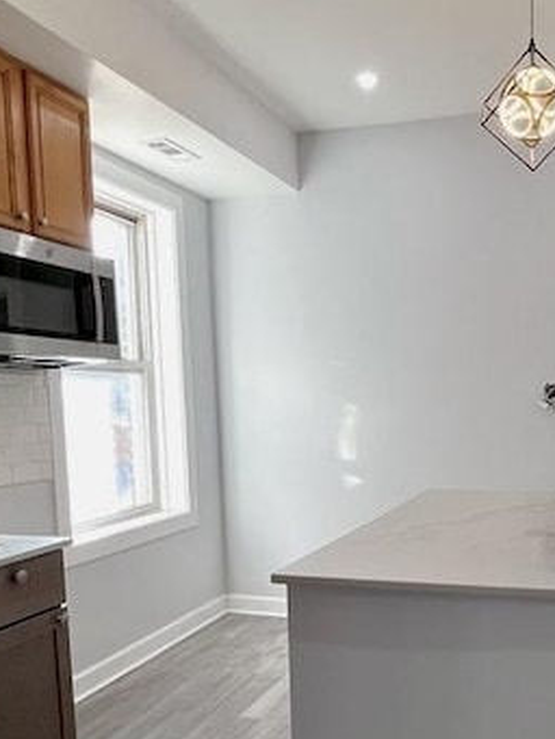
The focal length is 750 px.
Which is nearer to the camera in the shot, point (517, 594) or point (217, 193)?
point (517, 594)

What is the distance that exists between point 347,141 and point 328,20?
3.83ft

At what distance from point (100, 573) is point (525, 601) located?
98.8 inches

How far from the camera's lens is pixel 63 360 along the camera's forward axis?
2790mm

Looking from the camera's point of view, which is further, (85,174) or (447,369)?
(447,369)

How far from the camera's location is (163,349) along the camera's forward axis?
13.7 ft

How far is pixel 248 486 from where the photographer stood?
4.43 m

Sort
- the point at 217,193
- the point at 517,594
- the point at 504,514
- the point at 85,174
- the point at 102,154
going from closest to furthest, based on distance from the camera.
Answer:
the point at 517,594
the point at 504,514
the point at 85,174
the point at 102,154
the point at 217,193

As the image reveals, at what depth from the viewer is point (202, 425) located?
4354 mm

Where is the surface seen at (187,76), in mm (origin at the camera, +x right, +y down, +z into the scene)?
(-320, -1137, 3305)

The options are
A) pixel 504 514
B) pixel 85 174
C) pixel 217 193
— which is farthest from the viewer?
pixel 217 193

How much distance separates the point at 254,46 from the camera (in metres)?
3.36

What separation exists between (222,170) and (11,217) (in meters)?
1.52

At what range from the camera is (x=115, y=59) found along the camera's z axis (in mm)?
2846

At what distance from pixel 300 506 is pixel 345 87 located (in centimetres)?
219

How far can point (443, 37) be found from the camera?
10.5 feet

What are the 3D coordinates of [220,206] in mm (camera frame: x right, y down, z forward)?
(-277, -874, 4527)

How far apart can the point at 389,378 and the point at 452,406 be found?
38cm

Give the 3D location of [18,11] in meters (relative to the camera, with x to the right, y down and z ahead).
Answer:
(-0.70, -0.99, 2.45)

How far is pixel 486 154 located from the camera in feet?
12.9

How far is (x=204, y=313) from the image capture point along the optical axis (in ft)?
14.5

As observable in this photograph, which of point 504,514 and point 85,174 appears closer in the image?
point 504,514

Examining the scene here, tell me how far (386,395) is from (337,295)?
2.03 ft
